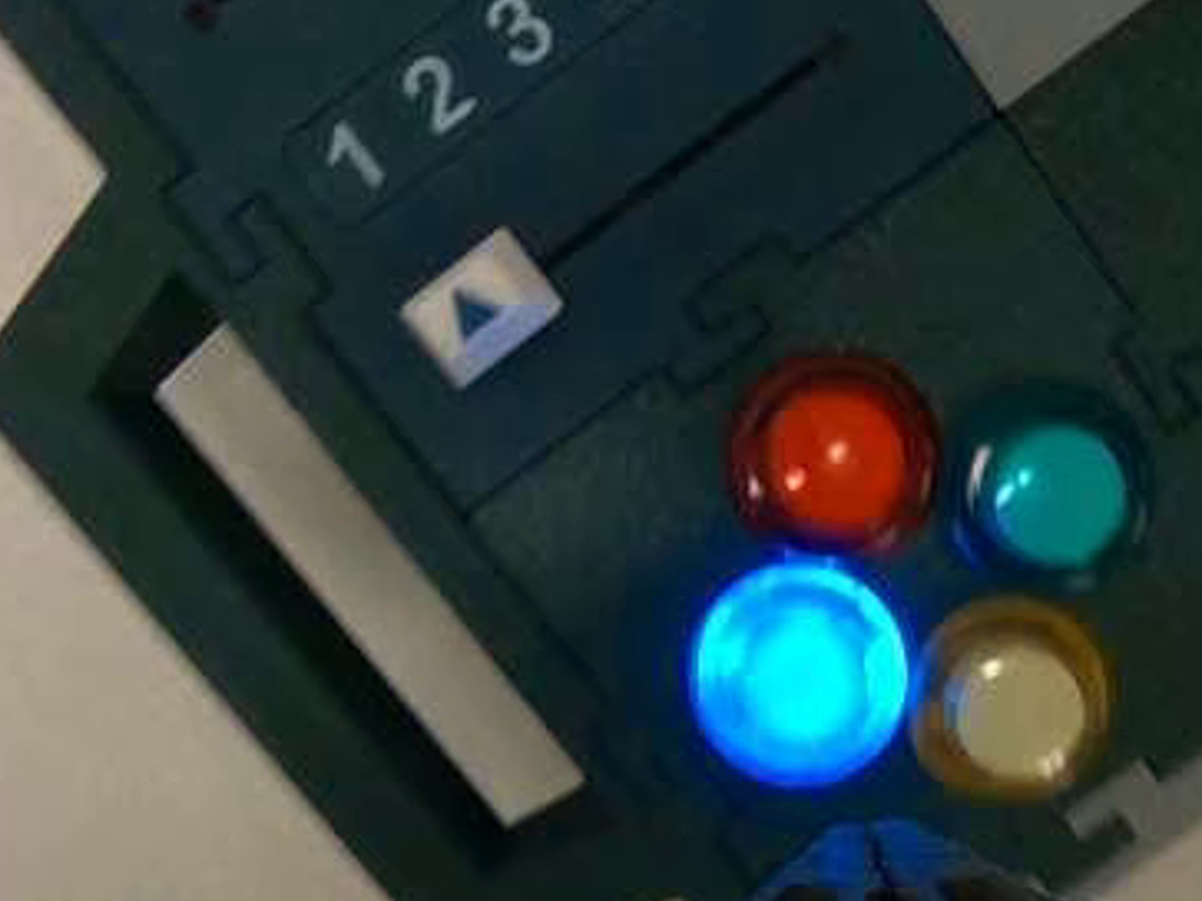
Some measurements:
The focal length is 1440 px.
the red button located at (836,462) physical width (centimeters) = 3
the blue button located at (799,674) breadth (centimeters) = 3
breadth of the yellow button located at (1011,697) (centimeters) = 3
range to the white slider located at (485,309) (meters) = 0.20
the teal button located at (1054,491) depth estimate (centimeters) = 21
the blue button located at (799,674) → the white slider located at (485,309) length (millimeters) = 69
